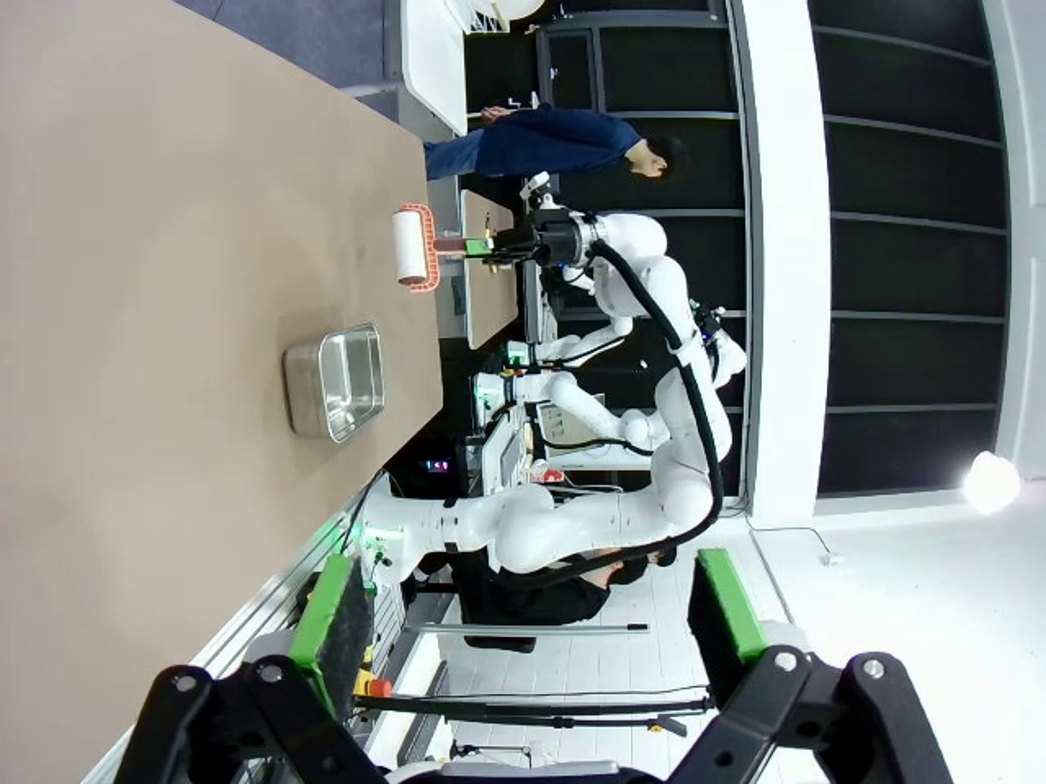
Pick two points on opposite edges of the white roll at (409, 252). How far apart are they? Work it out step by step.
Physical size: about 10.8 cm
Endpoints: (406, 210), (412, 284)
Size in pixels = sqrt((412 - 406)^2 + (284 - 210)^2) = 74 px
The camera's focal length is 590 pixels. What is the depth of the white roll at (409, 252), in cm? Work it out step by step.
Depth = focal length * physical size / size in pixels = 590 * 10.8 / 74 = 86.1 cm
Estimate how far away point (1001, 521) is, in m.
3.535
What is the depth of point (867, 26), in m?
3.130
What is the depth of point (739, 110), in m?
3.741
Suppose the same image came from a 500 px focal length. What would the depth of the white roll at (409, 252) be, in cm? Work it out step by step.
Depth = focal length * physical size / size in pixels = 500 * 10.8 / 74 = 73.0 cm
